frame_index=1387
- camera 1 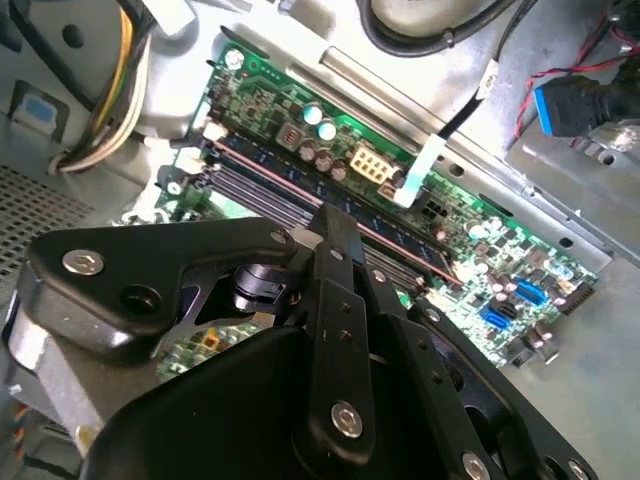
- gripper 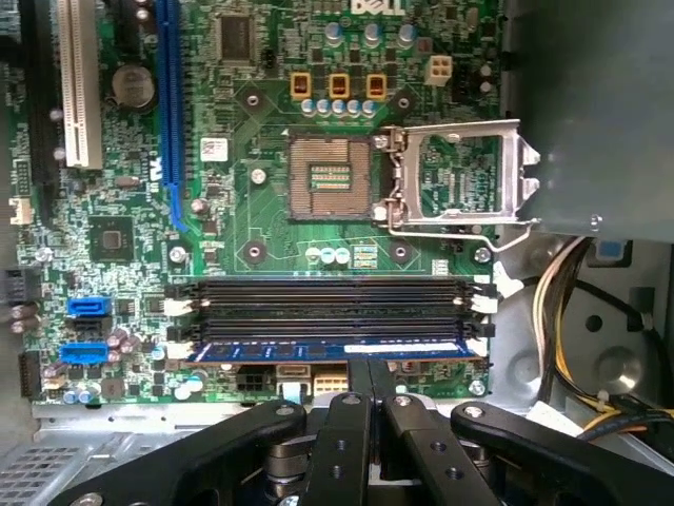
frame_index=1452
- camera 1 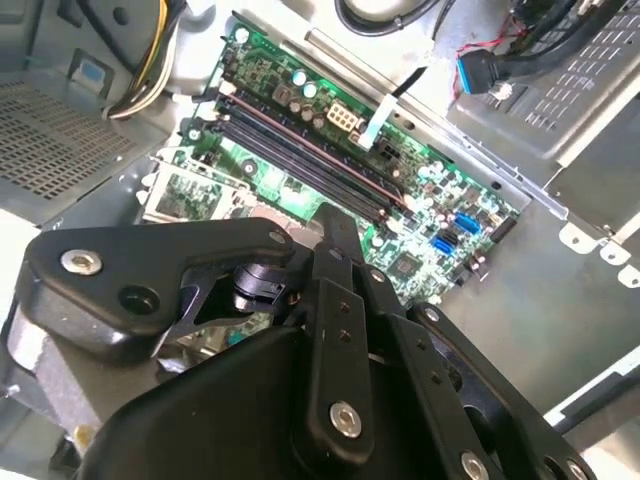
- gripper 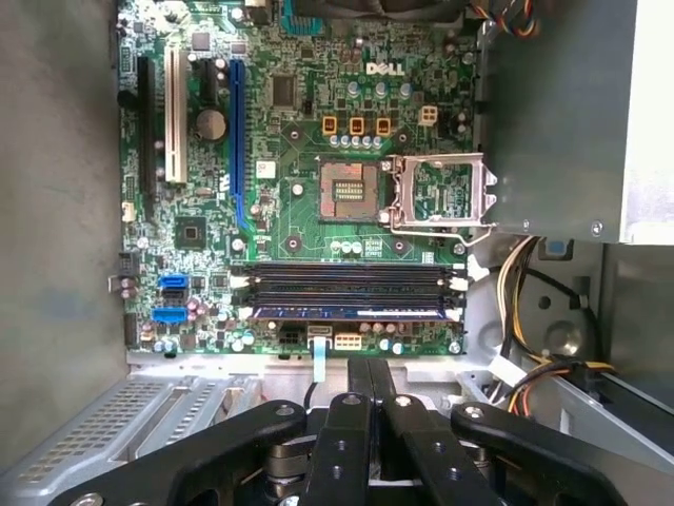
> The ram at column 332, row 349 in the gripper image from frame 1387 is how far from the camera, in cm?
20 cm or so.
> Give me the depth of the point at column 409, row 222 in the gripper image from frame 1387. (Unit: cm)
About 20 cm.
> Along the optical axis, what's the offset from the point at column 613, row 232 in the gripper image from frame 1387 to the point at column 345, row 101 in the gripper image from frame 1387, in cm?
That's about 6 cm.
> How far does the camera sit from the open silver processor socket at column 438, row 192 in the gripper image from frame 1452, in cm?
Maybe 29 cm.
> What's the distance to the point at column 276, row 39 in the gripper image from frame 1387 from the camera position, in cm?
Around 20 cm.
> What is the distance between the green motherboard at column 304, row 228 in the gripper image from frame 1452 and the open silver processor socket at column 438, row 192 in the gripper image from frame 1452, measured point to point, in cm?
It comes to 10 cm.
